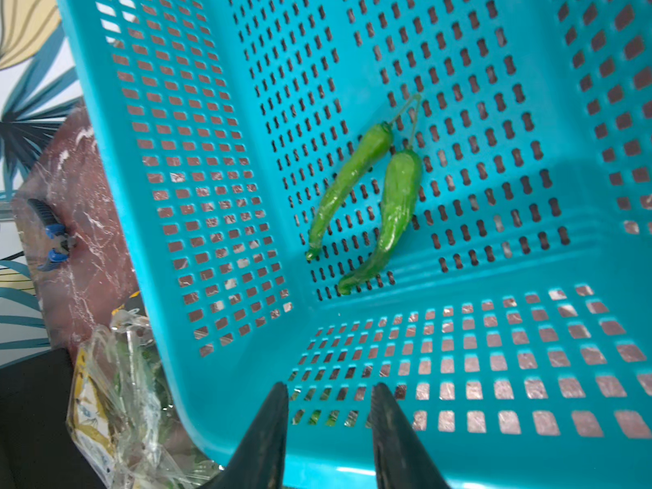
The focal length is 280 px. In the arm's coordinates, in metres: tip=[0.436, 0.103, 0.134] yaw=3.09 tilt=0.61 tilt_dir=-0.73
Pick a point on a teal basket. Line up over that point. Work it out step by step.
Teal basket: at (536, 324)
Spot straight below the gripper: (399, 310)
Gap right in the picture ≈ 0.068 m
Gap up in the picture ≈ 0.013 m (as if seen from straight overhead; perspective puts the point's pixel below the landing spot)
Picture right, in the arm's axes = (cos(yaw), sin(yaw)) = (cos(3.09), sin(3.09)) = (-0.999, 0.052)
Picture up, in the arm's axes = (-sin(yaw), cos(yaw)) = (-0.052, -0.999)
Move = gap right × picture right + gap up × picture up = 0.068 × (-0.999, 0.052) + 0.013 × (-0.052, -0.999) = (-0.069, -0.009) m
Target = tip + move = (0.436, 0.103) + (-0.069, -0.009) = (0.367, 0.094) m
Length of the move = √((-0.069)² + (-0.009)²) = 0.070 m
Lined up before moving (within 0.02 m)? 0.070 ≥ 0.02, so no
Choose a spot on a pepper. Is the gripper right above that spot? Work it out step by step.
Pepper: at (373, 146)
Spot straight below the gripper: (399, 310)
Gap right in the picture ≈ -0.018 m
Gap up in the picture ≈ 0.098 m
Picture right, in the arm's axes = (cos(yaw), sin(yaw)) = (cos(3.09), sin(3.09)) = (-0.999, 0.052)
Picture up, in the arm's axes = (-sin(yaw), cos(yaw)) = (-0.052, -0.999)
Move = gap right × picture right + gap up × picture up = -0.018 × (-0.999, 0.052) + 0.098 × (-0.052, -0.999) = (0.013, -0.099) m
Target = tip + move = (0.436, 0.103) + (0.013, -0.099) = (0.449, 0.004) m
Length of the move = √(0.013² + (-0.099)²) = 0.100 m
Lined up (within 0.02 m)? 0.100 ≥ 0.02, so no
